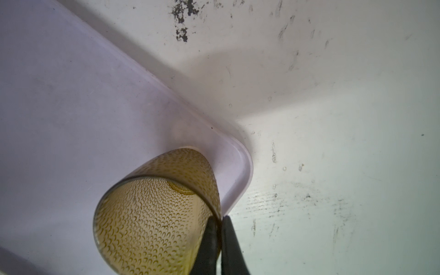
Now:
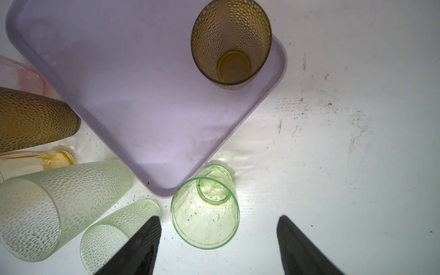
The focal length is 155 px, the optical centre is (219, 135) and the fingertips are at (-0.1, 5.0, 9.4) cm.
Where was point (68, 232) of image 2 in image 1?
out of view
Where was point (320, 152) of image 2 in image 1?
[302, 247]
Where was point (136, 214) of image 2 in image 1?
out of view
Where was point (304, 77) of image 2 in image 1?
[276, 170]
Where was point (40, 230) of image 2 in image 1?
out of view
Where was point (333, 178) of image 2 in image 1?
[318, 270]
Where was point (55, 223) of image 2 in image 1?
out of view
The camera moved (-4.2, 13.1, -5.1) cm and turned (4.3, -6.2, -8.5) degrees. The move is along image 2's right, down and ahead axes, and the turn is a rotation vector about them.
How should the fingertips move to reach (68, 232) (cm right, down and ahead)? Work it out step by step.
In image 1: out of view, so can't triangulate
Depth ≈ 14.7 cm
Right of the camera ≈ -14.4 cm
Down from the camera ≈ 8.7 cm
From the fingertips = (right, down, depth) - fingertips = (-14.4, 8.7, 14.7) - (-0.1, 5.0, 9.4) = (-14.3, 3.7, 5.3) cm
Between the fingers? no
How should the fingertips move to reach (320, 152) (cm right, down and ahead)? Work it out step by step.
In image 1: (302, 247)
Lens distortion: small
With the camera's turn undone = (302, 247) rotated by (-4.3, 6.2, 8.5) degrees = (310, 288)
Shift in y = 288 - 152 = 136 px
Pixels from centre = 288 - 135 = 153 px
Depth = (focal length × move down - pixels from centre × move ahead) / shift = (155 × 13.1 - 153 × (-5.1)) / 136 = (2030.5 - (-780.3)) / 136 = 2810.8 / 136 = 20.7 cm
Right of the camera ≈ 13.5 cm
Down from the camera ≈ 2.1 cm
From the fingertips = (right, down, depth) - fingertips = (13.5, 2.1, 20.7) - (-0.1, 5.0, 9.4) = (13.6, -2.9, 11.3) cm
Between the fingers? no
